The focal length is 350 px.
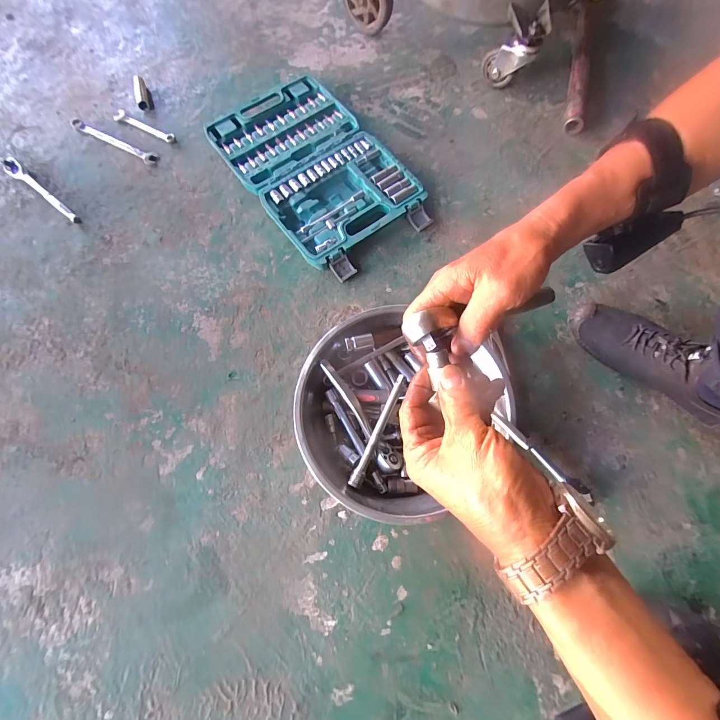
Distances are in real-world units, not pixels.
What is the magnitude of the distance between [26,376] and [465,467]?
66.0 cm

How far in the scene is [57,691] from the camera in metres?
0.417

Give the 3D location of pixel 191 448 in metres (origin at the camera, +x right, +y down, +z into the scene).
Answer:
(-0.242, 0.127, 0.504)

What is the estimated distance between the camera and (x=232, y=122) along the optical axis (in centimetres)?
65.5

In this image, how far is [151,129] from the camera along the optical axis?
2.213 ft

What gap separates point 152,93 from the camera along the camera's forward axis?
2.317ft

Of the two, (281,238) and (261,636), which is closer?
(261,636)

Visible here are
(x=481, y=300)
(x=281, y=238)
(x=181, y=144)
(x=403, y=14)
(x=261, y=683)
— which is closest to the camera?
(x=481, y=300)

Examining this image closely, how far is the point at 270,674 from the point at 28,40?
4.066 feet

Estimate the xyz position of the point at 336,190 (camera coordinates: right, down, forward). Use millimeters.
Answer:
(-42, -307, 636)

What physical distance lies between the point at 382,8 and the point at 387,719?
3.932ft

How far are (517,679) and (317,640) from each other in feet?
0.788

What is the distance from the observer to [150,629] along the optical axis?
1.435ft

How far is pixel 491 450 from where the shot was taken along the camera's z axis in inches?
7.93

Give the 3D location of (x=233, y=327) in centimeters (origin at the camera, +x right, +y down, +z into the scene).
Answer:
(-20.3, -5.2, 56.3)

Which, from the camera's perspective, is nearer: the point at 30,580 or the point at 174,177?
the point at 30,580

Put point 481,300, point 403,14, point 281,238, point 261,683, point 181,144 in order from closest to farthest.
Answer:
point 481,300 < point 261,683 < point 281,238 < point 181,144 < point 403,14

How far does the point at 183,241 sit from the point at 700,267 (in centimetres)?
88.2

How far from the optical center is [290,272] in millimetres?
596

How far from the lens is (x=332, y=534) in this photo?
46.7 centimetres

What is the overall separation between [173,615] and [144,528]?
11.4 cm

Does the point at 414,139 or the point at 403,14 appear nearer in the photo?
the point at 414,139

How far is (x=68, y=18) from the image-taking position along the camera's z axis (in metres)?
0.764
